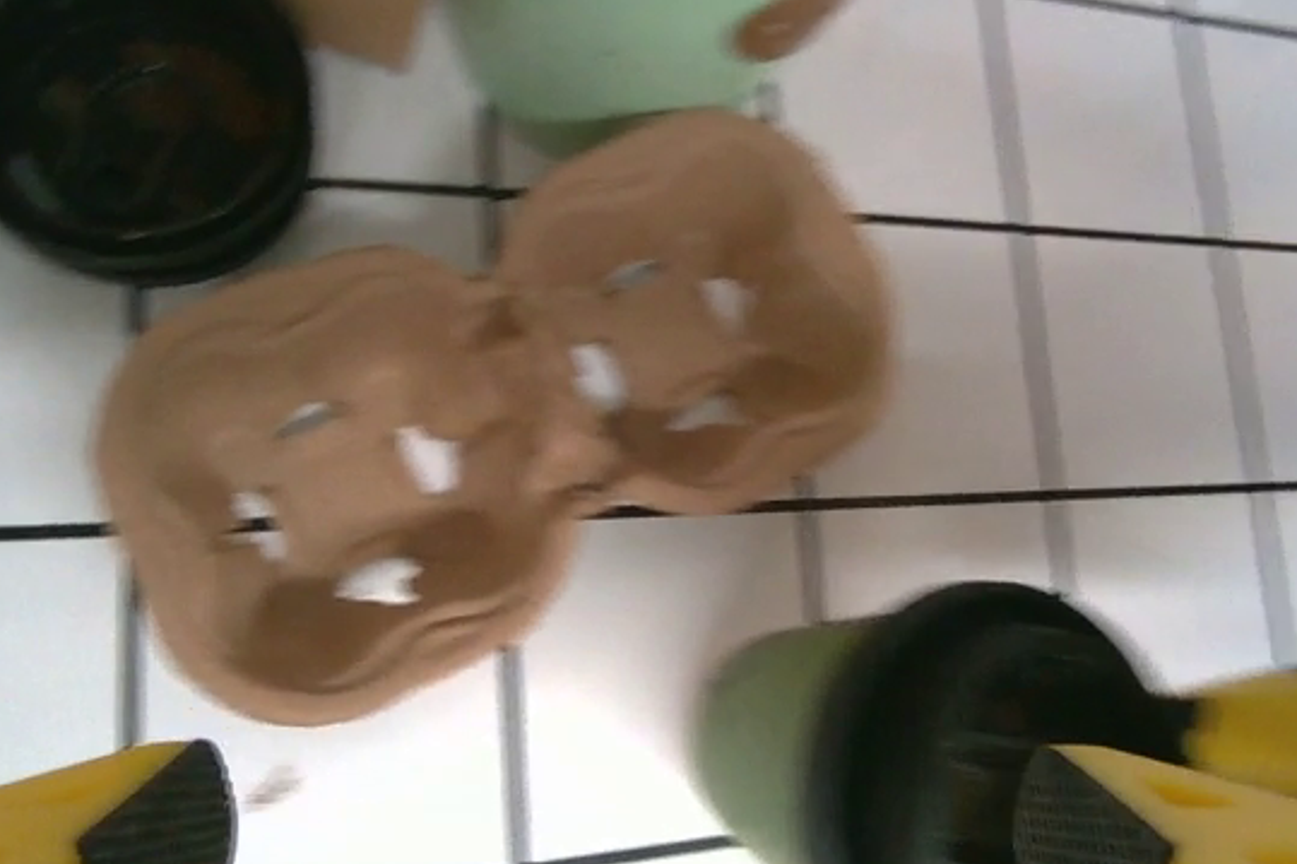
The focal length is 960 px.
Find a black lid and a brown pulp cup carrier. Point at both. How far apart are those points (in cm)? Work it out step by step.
Black lid: pixel (121, 83), depth: about 24.7 cm
Brown pulp cup carrier: pixel (682, 263), depth: about 30.4 cm
Offset across the image: about 15.5 cm
Depth offset = 30.4 - 24.7 = 5.7 cm
Straight-line distance = sqrt(offset across the image^2 + depth offset^2) = sqrt(15.5^2 + 5.7^2) = 16.5 cm
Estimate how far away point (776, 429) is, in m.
0.264
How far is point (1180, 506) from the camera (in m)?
0.356
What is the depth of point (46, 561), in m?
0.243
